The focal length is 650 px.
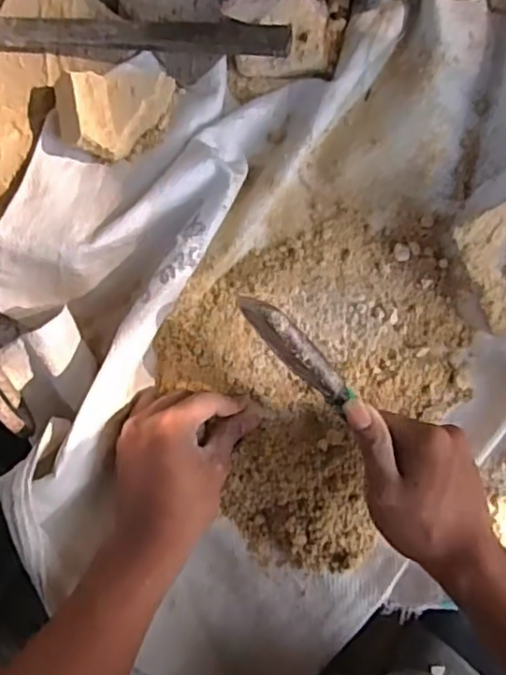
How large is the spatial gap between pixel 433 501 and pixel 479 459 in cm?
12.7

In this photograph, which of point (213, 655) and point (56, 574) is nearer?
point (56, 574)

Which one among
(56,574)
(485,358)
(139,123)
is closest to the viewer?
(56,574)

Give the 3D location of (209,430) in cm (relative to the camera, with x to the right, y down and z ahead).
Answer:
(-3.3, 7.1, 48.8)

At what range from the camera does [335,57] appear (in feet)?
1.683

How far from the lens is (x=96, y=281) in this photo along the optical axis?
497 millimetres

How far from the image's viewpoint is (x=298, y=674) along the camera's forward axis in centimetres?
51.0

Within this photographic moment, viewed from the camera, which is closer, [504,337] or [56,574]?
[56,574]

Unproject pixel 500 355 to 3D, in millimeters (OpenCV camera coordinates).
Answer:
(197, 15, 522)

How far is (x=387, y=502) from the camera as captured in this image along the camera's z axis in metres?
0.409

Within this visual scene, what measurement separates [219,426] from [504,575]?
218 mm

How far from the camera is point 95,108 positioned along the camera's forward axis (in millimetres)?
460

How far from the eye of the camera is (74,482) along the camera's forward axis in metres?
0.439

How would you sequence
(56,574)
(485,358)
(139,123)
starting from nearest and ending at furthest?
(56,574) < (139,123) < (485,358)

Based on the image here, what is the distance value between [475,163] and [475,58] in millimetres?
75

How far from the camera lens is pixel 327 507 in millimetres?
505

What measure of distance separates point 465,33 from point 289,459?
342 millimetres

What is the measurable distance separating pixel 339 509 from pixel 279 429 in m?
0.081

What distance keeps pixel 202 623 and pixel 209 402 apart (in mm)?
193

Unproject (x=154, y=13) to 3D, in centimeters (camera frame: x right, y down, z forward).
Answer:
(-7.3, -23.7, 49.8)

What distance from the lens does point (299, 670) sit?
510mm

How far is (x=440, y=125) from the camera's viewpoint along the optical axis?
50.3cm
